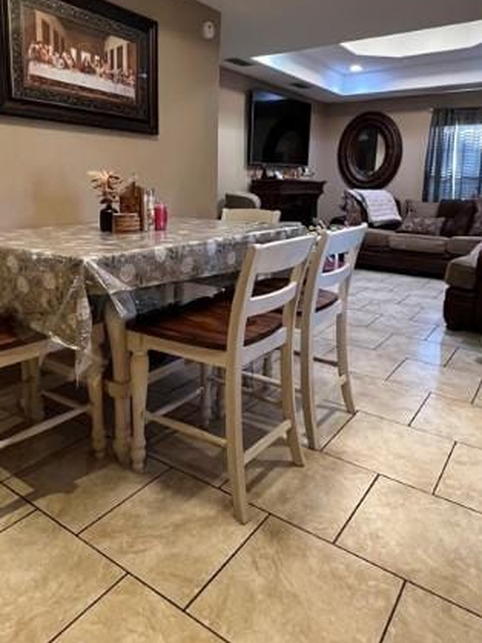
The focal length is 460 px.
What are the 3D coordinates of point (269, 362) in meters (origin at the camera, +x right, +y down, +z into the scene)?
(0.15, 0.19, 2.53)

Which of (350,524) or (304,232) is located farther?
(304,232)

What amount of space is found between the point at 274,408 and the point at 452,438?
0.77 m

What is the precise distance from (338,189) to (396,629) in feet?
21.5

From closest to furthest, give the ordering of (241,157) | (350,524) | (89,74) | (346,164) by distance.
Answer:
1. (350,524)
2. (89,74)
3. (241,157)
4. (346,164)

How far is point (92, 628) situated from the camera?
3.99 ft

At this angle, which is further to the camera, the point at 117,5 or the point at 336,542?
the point at 117,5

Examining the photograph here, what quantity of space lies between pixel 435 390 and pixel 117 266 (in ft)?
6.08

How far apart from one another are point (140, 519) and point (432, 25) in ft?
12.4

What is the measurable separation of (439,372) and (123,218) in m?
1.97

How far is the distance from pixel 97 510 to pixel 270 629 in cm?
66

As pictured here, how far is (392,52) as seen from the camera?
5001mm

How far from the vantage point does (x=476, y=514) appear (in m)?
1.63

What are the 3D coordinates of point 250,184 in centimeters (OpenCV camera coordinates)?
(12, -175, 552)

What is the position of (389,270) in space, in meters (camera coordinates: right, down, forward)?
(1.83, -0.68, 5.65)

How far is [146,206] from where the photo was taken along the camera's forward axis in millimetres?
1926

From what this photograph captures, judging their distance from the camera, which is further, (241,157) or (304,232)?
(241,157)

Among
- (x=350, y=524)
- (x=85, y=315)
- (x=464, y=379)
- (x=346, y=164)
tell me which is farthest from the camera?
(x=346, y=164)

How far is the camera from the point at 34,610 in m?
1.26

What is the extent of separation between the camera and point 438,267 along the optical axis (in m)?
5.23

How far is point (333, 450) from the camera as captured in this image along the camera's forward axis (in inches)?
76.9

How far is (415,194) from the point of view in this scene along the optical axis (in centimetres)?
637

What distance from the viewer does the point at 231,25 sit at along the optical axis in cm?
319
